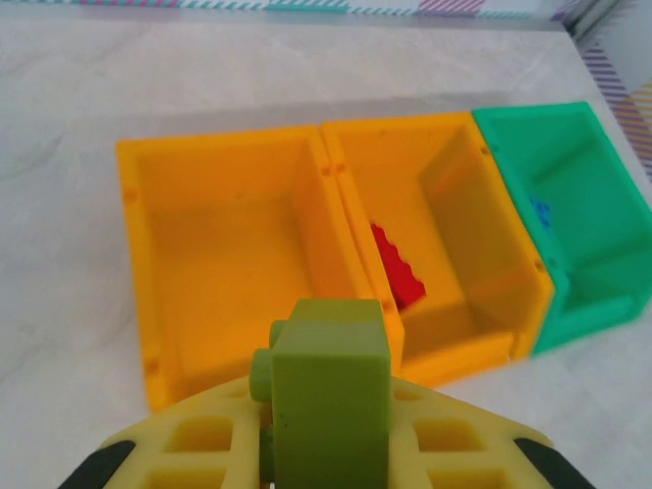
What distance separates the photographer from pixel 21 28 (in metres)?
0.315

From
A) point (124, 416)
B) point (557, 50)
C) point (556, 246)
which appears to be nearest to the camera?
point (124, 416)

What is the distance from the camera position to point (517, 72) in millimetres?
447

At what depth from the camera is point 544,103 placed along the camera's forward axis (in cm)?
44.0

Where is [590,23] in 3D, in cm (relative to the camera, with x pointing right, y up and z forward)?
(35.5, 29.2, 52.0)

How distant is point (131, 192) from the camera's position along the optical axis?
20.9 centimetres

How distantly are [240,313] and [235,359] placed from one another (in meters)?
0.031

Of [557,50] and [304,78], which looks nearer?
[304,78]

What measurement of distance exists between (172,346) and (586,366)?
32.7cm

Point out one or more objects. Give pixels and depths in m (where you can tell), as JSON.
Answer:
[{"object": "red brick", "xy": [397, 270], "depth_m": 0.279}, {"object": "blue brick", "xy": [541, 214]}, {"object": "green bin", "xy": [571, 153], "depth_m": 0.343}, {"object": "lime green brick", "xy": [331, 392], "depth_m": 0.058}]

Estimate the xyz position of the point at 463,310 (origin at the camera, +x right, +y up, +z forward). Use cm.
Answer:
(11.4, -5.1, 31.7)

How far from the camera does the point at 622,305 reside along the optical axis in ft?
1.012

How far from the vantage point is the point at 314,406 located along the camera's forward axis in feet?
0.193

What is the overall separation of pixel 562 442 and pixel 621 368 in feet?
0.308

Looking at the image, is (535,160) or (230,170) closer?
(230,170)

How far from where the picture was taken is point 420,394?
7.8 centimetres

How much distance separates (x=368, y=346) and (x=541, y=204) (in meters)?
0.347

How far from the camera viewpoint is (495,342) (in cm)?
26.8
